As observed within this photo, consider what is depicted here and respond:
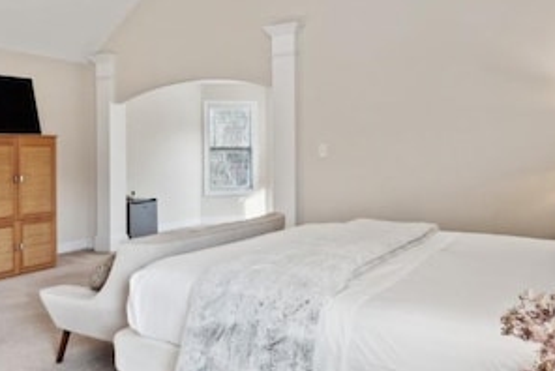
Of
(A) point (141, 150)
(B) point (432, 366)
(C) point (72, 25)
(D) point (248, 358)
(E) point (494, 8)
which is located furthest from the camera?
(A) point (141, 150)

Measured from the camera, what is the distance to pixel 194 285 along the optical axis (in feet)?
7.24

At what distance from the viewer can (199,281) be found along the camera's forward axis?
2184 mm

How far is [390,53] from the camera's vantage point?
4230mm

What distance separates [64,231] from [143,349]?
14.3 feet

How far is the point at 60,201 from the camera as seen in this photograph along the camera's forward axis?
6.20m

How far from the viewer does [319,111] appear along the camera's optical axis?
4.58m

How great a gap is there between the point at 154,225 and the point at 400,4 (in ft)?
14.9

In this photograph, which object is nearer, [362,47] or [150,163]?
[362,47]

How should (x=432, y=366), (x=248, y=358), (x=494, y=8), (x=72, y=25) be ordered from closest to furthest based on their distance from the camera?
(x=432, y=366), (x=248, y=358), (x=494, y=8), (x=72, y=25)

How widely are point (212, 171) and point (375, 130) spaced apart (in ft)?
14.6

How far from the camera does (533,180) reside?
3708mm

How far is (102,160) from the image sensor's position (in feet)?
20.2

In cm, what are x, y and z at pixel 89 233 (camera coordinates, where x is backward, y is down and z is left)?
(-652, 61, 243)

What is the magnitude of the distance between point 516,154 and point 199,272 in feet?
8.80

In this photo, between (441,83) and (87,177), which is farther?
(87,177)

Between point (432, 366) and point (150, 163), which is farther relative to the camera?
point (150, 163)

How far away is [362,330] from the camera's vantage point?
5.74ft

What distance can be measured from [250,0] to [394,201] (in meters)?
2.40

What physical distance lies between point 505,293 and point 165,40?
464 cm

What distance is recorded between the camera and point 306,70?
4620 millimetres

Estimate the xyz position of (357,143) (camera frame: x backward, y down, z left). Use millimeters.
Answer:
(-4411, -376, -698)

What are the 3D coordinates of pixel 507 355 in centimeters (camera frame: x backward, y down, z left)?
(-149, 49, -67)
